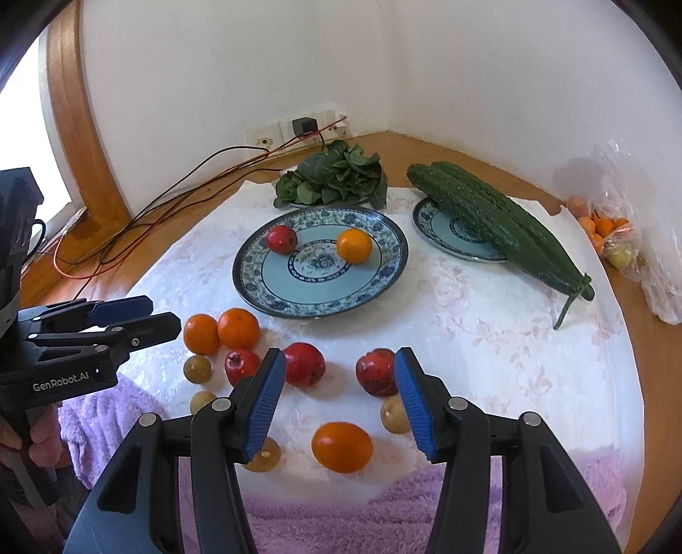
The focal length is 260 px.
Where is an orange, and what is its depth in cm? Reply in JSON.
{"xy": [238, 326], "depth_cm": 18.7}
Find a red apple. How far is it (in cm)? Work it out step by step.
Location: (306, 366)
Opposite edges: (303, 342), (306, 387)
Apparent span = √((306 - 303)² + (387 - 342)²) = 45 px
Actual span ≈ 3.0 cm
Depth = focal length · actual span / apparent span = 260 · 3.0 / 45 = 17.3 cm
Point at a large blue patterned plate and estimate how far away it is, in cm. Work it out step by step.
Location: (306, 283)
Opposite edges: (233, 281), (406, 241)
Apparent span = √((406 - 233)² + (281 - 241)²) = 178 px
Actual span ≈ 17.4 cm
Depth = focal length · actual span / apparent span = 260 · 17.4 / 178 = 25.4 cm
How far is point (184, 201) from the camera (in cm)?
47.9
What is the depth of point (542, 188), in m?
0.380
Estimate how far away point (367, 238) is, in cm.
24.2
